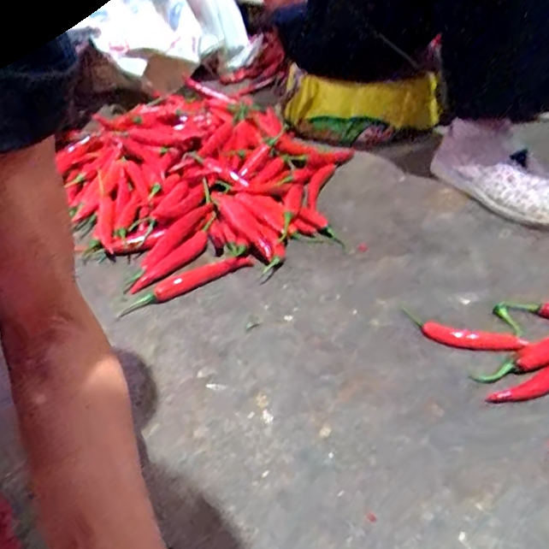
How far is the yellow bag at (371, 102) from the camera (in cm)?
94.4
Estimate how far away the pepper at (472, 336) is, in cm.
52.0
